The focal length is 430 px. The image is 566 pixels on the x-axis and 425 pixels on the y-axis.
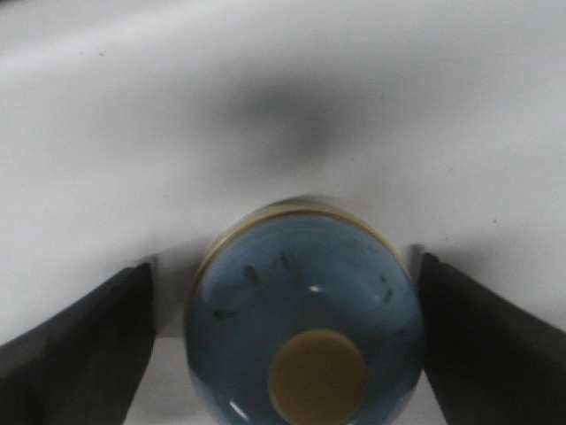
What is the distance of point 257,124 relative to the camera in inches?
5.03

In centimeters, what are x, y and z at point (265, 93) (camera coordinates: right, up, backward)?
(-0.5, 2.9, -12.8)

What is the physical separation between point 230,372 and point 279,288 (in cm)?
2.0

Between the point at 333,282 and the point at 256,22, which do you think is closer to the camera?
the point at 333,282

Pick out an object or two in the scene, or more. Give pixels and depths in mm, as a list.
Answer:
- bell [301, 310]: 86 mm

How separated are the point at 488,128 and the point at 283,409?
0.320 ft

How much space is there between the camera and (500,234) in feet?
0.430

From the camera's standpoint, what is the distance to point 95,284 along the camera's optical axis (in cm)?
12.8

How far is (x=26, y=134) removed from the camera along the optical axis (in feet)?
0.413

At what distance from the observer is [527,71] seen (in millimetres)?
130

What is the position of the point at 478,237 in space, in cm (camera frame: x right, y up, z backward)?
(5.8, -1.3, -13.1)

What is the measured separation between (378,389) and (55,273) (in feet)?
0.312

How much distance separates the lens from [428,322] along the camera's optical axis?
0.105 metres

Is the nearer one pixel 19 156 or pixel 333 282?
pixel 333 282

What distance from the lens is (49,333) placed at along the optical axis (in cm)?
7.6

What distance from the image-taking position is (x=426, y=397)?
0.432 ft

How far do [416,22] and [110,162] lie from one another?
0.098m

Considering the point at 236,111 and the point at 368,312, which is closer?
the point at 368,312
